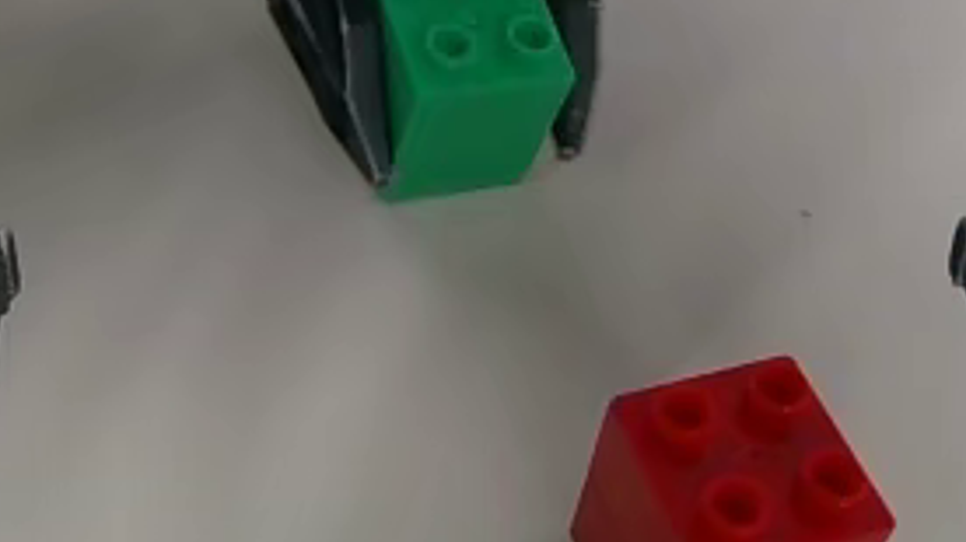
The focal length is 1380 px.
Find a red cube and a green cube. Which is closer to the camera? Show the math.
Red cube: at (733, 522), depth ≈ 18.2 cm
Green cube: at (474, 57), depth ≈ 25.1 cm
Compare the depths: 18.2 < 25.1
Closer to the camera: red cube
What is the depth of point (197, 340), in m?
0.24
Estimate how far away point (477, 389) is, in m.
0.24
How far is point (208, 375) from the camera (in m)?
0.23
